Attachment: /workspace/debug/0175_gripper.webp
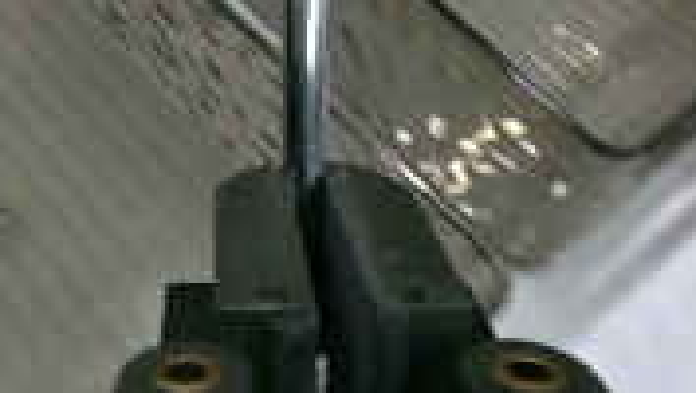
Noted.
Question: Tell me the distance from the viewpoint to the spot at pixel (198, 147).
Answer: 29.3 cm

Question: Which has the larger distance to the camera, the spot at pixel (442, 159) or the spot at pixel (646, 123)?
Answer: the spot at pixel (646, 123)

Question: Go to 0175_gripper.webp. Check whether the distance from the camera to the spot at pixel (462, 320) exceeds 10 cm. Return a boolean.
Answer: false

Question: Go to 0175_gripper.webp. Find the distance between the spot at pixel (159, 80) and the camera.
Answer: 30.1 cm

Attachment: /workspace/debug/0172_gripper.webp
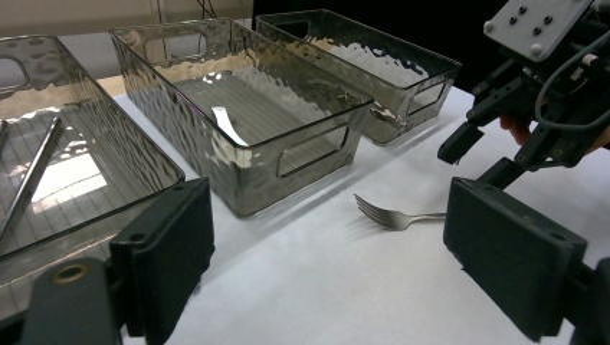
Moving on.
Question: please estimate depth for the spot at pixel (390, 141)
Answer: 38.6 cm

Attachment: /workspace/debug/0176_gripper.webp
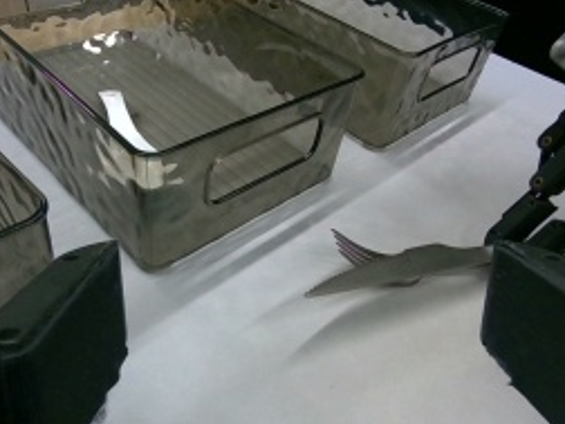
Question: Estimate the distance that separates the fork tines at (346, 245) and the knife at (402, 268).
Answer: 3.5 cm

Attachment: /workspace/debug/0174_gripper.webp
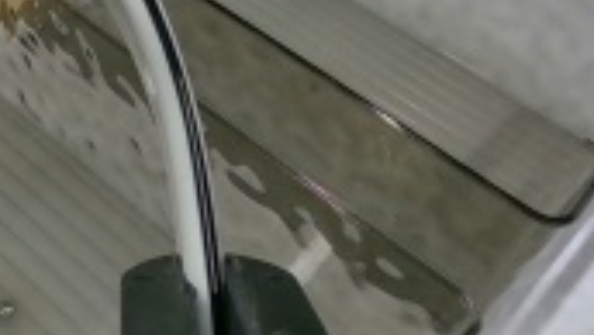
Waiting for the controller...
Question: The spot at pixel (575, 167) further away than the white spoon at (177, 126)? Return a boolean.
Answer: true

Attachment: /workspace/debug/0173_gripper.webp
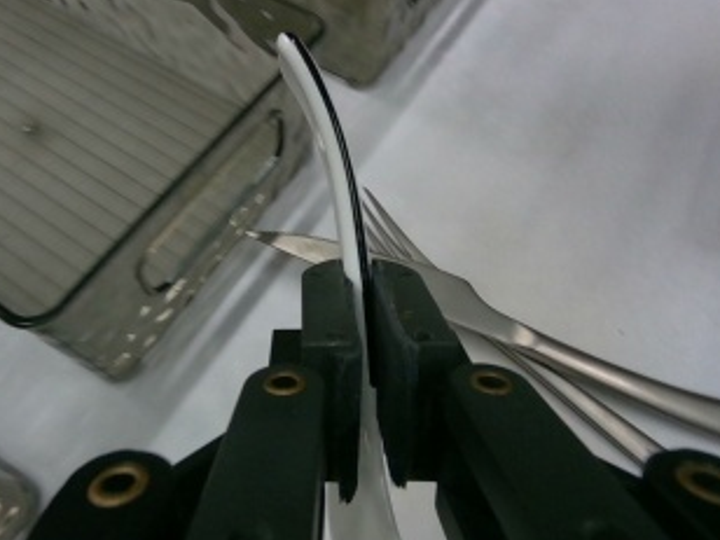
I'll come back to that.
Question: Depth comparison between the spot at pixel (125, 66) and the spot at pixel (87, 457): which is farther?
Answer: the spot at pixel (125, 66)

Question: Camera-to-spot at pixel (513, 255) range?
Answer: 24.6 cm

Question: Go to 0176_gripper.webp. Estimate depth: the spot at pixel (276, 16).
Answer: 37.7 cm

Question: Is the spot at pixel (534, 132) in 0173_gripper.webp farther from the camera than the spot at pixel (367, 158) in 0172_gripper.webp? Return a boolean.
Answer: false

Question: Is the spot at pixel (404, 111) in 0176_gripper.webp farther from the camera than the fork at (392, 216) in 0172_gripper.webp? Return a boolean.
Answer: true

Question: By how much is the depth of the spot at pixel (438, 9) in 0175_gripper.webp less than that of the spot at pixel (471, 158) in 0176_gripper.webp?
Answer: 14.2 cm

